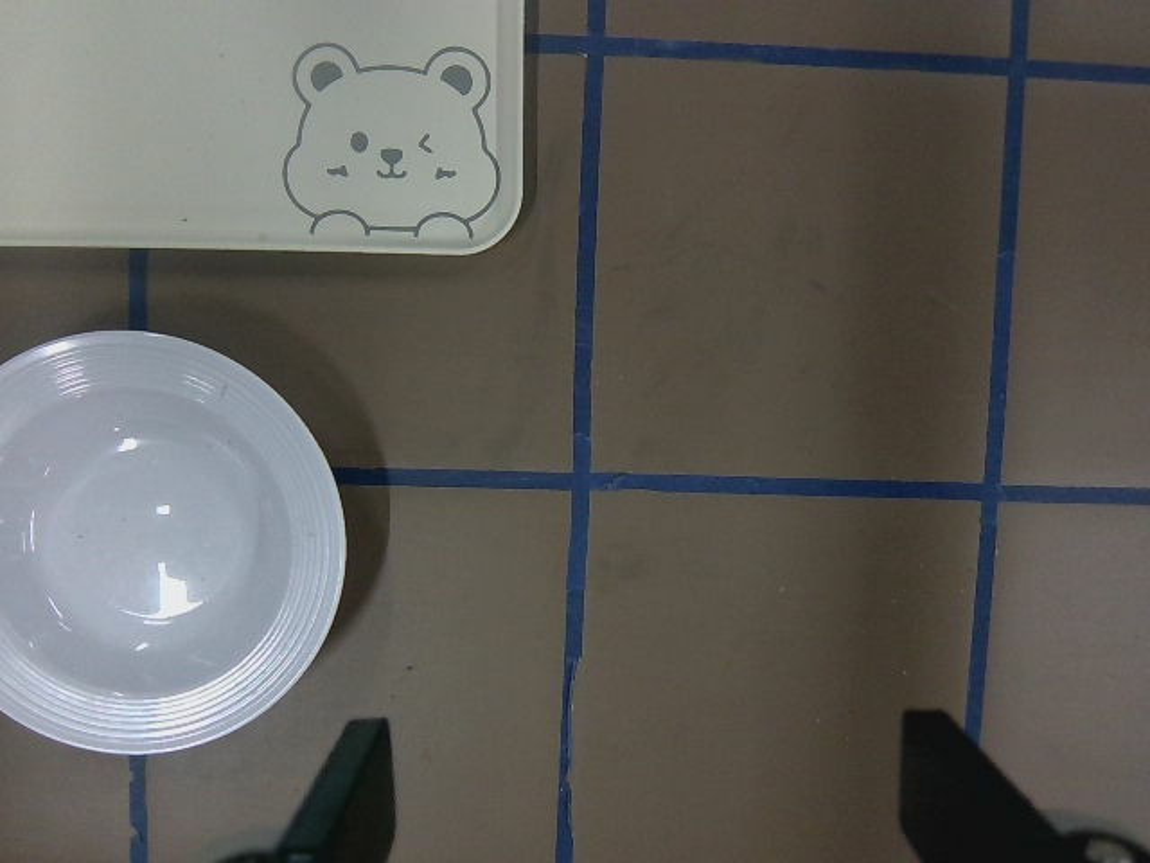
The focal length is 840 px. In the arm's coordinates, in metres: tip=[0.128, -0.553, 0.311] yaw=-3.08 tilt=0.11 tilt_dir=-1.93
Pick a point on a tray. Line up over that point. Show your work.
Tray: pixel (176, 124)
Spot straight below the gripper: (578, 527)
Offset right in the picture ≈ -0.210 m
Offset up in the picture ≈ 0.224 m
Picture right, in the arm's axes = (cos(yaw), sin(yaw)) = (cos(-3.08), sin(-3.08)) = (-0.998, -0.062)
Picture up, in the arm's axes = (-sin(yaw), cos(yaw)) = (0.062, -0.998)
Move = offset right * picture right + offset up * picture up = -0.210 * (-0.998, -0.062) + 0.224 * (0.062, -0.998) = (0.223, -0.211) m
Goal = tip + move = (0.128, -0.553) + (0.223, -0.211) = (0.351, -0.764) m
Length of the move = sqrt(0.223^2 + (-0.211)^2) = 0.307 m
Already lined up (within 0.02 m)? 0.307 >= 0.02, so no
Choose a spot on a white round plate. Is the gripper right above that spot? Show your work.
White round plate: pixel (173, 549)
Spot straight below the gripper: (578, 527)
Offset right in the picture ≈ -0.226 m
Offset up in the picture ≈ -0.005 m
Picture right, in the arm's axes = (cos(yaw), sin(yaw)) = (cos(-3.08), sin(-3.08)) = (-0.998, -0.062)
Picture up, in the arm's axes = (-sin(yaw), cos(yaw)) = (0.062, -0.998)
Move = offset right * picture right + offset up * picture up = -0.226 * (-0.998, -0.062) + (-0.005) * (0.062, -0.998) = (0.225, 0.019) m
Goal = tip + move = (0.128, -0.553) + (0.225, 0.019) = (0.353, -0.534) m
Length of the move = sqrt(0.225^2 + 0.019^2) = 0.226 m
Lined up (within 0.02 m)? 0.226 >= 0.02, so no
